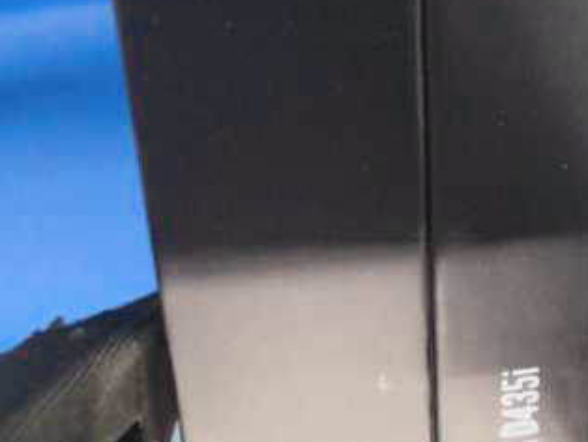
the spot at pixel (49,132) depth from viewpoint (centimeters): 28.6
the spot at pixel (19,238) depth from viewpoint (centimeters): 29.5
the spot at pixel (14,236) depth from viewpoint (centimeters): 29.5
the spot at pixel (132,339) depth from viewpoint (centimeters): 14.6
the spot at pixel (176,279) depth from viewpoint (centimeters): 13.1
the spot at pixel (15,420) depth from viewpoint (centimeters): 11.6
